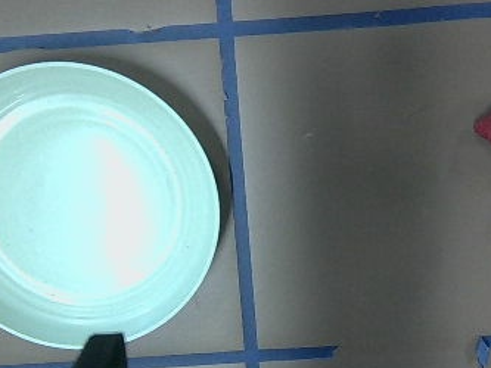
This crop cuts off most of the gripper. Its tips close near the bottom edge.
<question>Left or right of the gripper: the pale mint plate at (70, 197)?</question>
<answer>Left.</answer>
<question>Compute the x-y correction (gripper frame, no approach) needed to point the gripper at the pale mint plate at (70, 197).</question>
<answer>6.5 in to the left and 1.4 in down.</answer>
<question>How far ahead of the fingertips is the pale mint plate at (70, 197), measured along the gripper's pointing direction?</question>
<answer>12.1 in.</answer>
